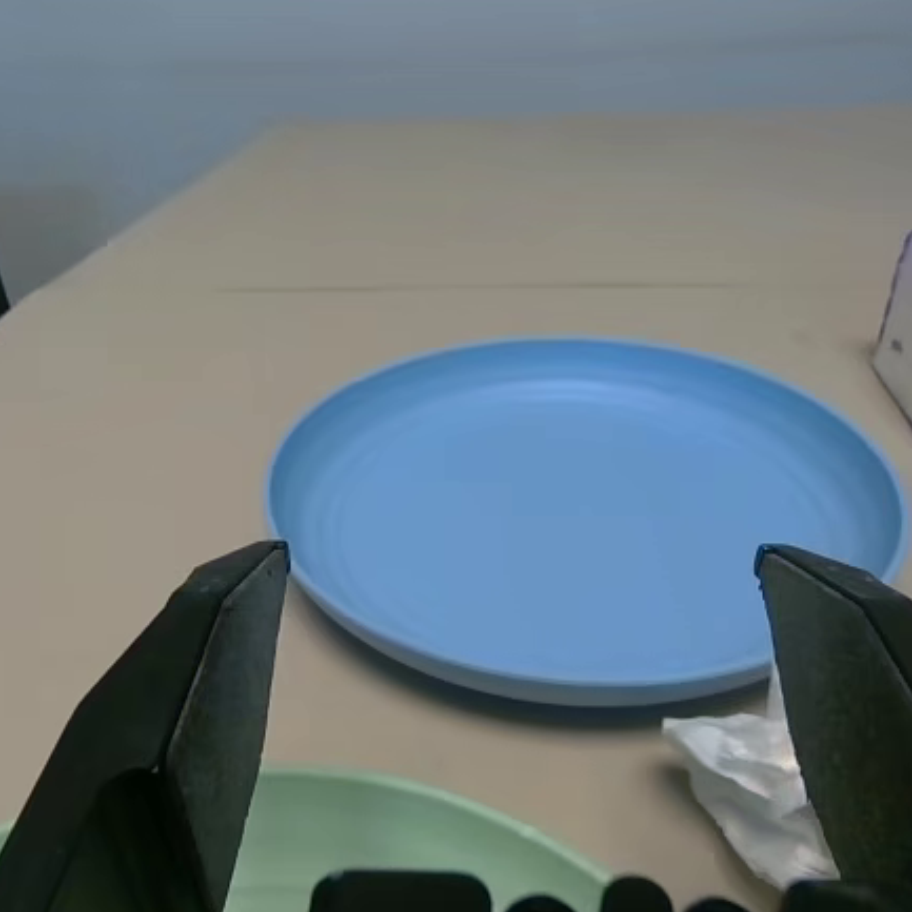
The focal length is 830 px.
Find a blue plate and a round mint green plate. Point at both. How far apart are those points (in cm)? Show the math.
Blue plate: pixel (536, 519), depth ≈ 27.2 cm
Round mint green plate: pixel (314, 820), depth ≈ 17.6 cm
Gap in the image plane ≈ 8.3 cm
Depth gap = 27.2 − 17.6 = 9.6 cm
Total distance = √(gap in the image plane² + depth gap²) = √(8.3² + 9.6²) = 12.7 cm
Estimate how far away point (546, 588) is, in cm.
24.2
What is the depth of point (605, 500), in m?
0.28
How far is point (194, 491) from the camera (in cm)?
31.0
